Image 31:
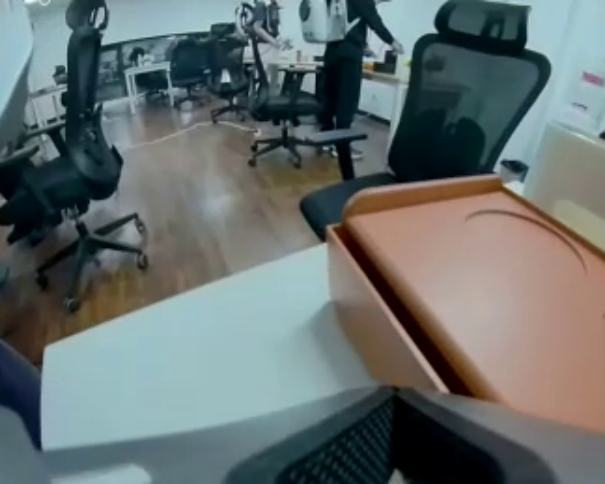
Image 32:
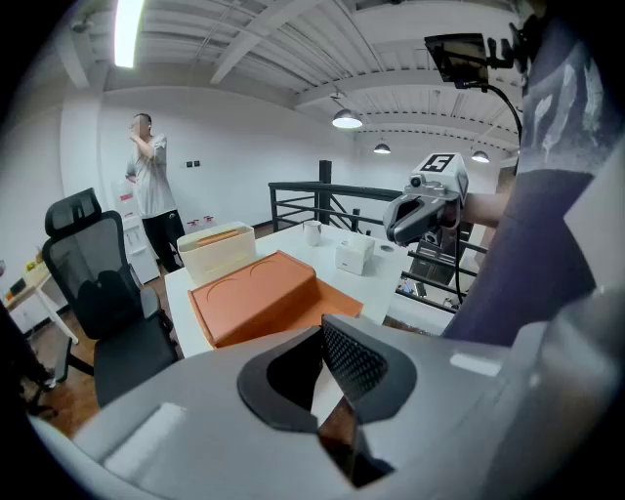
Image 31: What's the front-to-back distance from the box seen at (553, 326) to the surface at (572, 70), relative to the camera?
Around 119.6 centimetres.

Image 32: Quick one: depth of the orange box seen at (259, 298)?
Around 27.7 centimetres.

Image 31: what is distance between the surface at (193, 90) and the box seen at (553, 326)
Around 538.6 centimetres.

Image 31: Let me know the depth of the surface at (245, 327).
Around 19.0 centimetres.

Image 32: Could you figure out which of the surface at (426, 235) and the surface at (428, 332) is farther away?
The surface at (428, 332).

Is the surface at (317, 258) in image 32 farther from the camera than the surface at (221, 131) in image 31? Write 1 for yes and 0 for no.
0

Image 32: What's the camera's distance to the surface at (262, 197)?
Around 271.1 centimetres.

